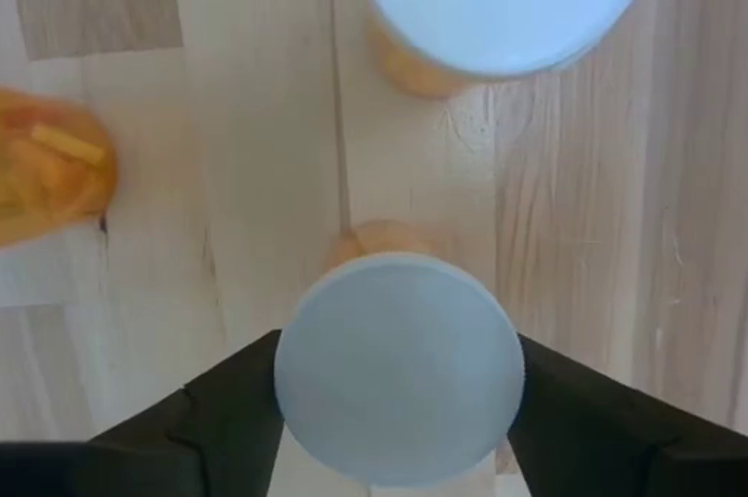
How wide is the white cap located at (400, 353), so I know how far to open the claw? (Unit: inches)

The white cap located at (400, 353): about 1.7 inches.

